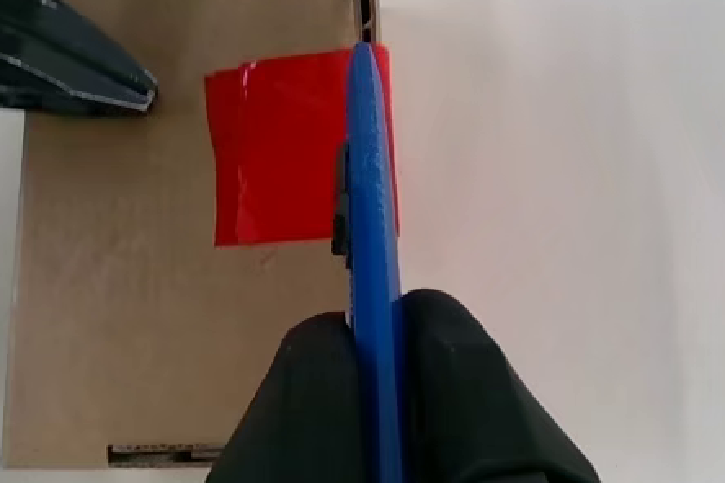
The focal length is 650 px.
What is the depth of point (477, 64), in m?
0.206
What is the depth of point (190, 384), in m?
0.137
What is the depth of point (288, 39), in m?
0.144
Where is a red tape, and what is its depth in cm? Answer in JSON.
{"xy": [278, 108], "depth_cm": 14.1}
